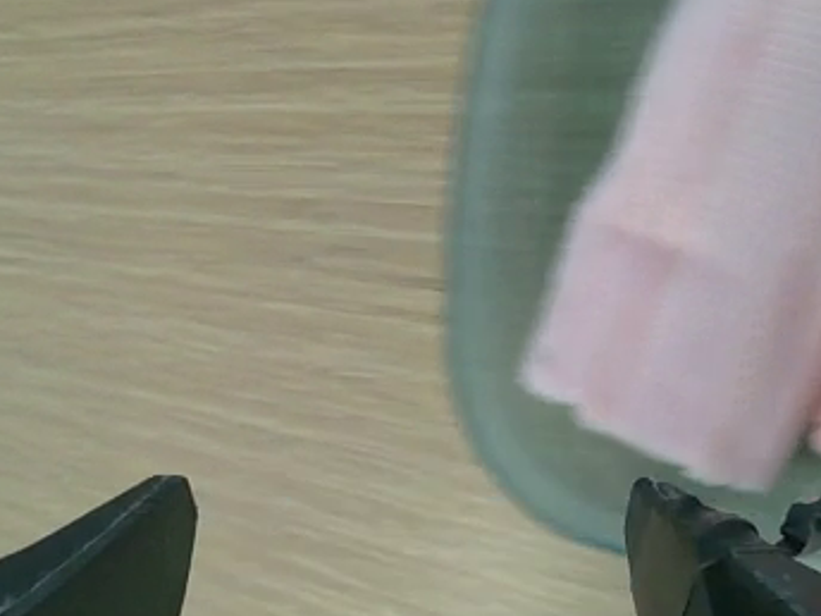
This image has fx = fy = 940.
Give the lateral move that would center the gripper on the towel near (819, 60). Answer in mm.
120 mm right.
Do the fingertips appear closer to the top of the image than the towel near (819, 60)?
No.
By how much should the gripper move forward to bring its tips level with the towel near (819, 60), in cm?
17 cm.
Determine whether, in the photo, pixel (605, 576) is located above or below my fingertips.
Below.
